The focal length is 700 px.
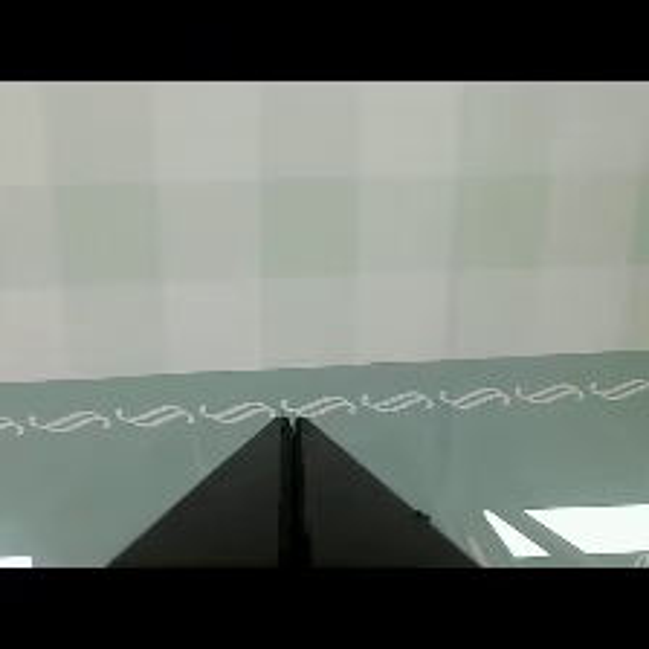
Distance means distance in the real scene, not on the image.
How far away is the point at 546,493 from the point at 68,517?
0.220 m

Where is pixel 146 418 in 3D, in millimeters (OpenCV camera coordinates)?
(-67, 35, 297)

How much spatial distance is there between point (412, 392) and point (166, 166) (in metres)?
0.141

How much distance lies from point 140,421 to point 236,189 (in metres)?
0.106

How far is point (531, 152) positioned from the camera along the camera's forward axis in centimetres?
28.1

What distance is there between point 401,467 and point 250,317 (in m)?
0.100

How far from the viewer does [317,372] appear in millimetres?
299

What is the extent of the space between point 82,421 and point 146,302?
5.9 cm

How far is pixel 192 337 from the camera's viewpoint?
0.289 metres

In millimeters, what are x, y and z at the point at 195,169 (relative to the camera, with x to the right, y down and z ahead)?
(-41, -64, 268)

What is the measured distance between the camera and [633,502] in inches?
13.27

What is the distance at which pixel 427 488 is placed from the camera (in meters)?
0.322

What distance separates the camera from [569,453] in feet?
1.066

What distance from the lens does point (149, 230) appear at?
27.4 cm

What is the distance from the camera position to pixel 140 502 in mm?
308

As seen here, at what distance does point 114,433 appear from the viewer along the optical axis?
29.8 cm

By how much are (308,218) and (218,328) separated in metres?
0.058

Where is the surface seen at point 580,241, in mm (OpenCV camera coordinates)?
(118, -40, 294)
